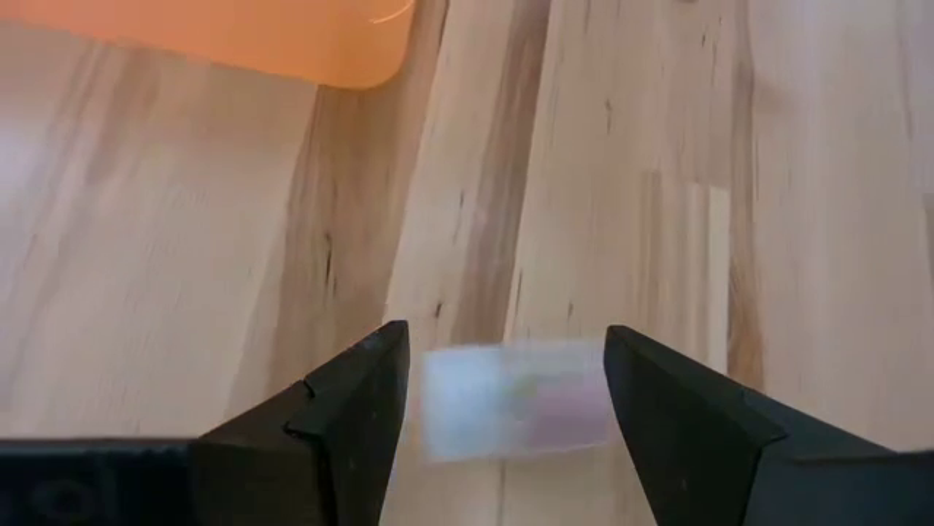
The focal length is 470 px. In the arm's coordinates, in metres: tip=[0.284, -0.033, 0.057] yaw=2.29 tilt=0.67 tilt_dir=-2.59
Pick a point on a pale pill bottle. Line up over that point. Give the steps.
Pale pill bottle: pixel (514, 401)
Spot straight below the gripper: (476, 376)
Gap right in the picture ~ 0.014 m
Gap up in the picture ~ -0.010 m
Picture right, in the arm's axes = (cos(yaw), sin(yaw)) = (cos(2.29), sin(2.29)) = (-0.659, 0.752)
Picture up, in the arm's axes = (-sin(yaw), cos(yaw)) = (-0.752, -0.659)
Move = gap right * picture right + gap up * picture up = 0.014 * (-0.659, 0.752) + (-0.010) * (-0.752, -0.659) = (-0.002, 0.017) m
New position = tip + move = (0.284, -0.033) + (-0.002, 0.017) = (0.282, -0.016) m
Distance to move = sqrt((-0.002)**2 + 0.017**2) = 0.017 m
Lined up before moving (within 0.02 m)? 0.017 < 0.02, so yes
